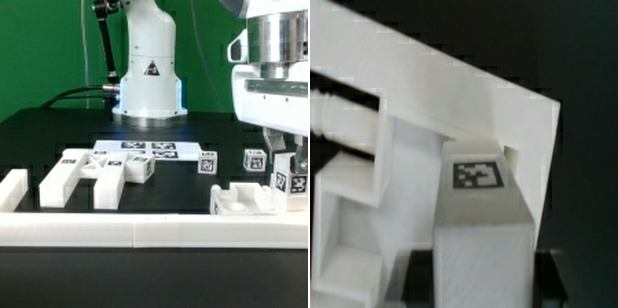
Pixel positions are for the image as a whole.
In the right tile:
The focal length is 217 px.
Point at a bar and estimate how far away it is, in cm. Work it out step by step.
Pixel: (481, 220)
Edge pixels: (435, 224), (533, 224)
Size in pixels = 533 − 435 = 98 px
Actual size ≈ 2.9 cm
Depth = focal length × actual size / size in pixels = 217 × 2.9 / 98 = 6.4 cm
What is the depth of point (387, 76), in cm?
11.6
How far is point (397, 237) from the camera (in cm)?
15.6
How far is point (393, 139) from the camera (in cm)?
14.7
